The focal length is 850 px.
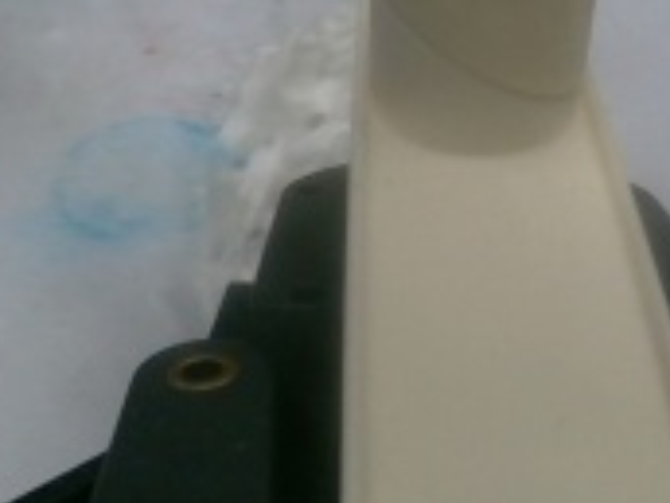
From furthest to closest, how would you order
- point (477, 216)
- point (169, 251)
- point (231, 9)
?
point (231, 9) → point (169, 251) → point (477, 216)

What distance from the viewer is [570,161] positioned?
9.3 centimetres

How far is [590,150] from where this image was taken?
9.4 cm

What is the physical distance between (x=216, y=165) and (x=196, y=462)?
6.60 inches

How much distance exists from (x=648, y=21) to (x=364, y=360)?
0.777 ft

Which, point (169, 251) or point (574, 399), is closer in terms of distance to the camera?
point (574, 399)

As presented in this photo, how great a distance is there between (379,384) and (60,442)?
0.12 metres

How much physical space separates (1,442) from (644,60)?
0.690 ft

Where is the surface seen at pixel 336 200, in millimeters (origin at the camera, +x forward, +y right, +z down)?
(104, 0, -6)

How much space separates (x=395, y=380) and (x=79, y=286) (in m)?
0.14

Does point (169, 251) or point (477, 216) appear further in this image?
point (169, 251)

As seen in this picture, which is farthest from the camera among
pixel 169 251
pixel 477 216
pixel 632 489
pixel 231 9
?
pixel 231 9

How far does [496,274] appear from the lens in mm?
84

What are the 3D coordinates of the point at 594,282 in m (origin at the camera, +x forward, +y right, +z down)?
(0.083, 0.026, 0.003)

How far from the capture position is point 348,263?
8.7 cm

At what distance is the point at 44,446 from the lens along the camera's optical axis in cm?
17.5

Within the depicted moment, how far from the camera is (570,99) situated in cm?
9.8

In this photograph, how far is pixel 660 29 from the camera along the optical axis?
27.2 centimetres

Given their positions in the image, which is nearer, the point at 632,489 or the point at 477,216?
the point at 632,489

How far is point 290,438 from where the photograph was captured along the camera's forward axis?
7.9cm

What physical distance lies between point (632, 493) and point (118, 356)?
5.50 inches

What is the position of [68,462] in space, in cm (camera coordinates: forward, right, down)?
(17.3, -5.3, 4.2)

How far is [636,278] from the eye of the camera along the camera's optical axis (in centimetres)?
8.3
